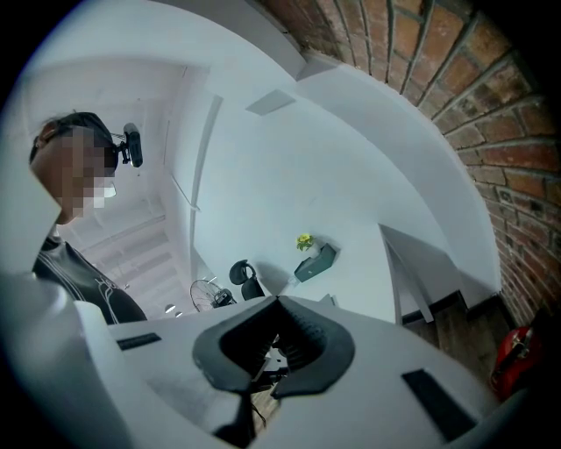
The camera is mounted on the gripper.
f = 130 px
In the comparison between pixel 196,272 and pixel 239,273, the closer to the camera is pixel 239,273.
The nearer to the camera, of pixel 371,151 and pixel 326,258, is pixel 371,151.
The vector from pixel 326,258 to pixel 249,293 has a length of 0.565 meters.
The camera is separated from pixel 358,260 by 0.439 meters.
distance from pixel 358,260 to pixel 239,273 is roughly 0.804 meters
Pixel 334,167 appears at a camera distance of 0.551 meters.
The Euclidean distance from pixel 334,167 to pixel 371,151 measures 0.173 meters.
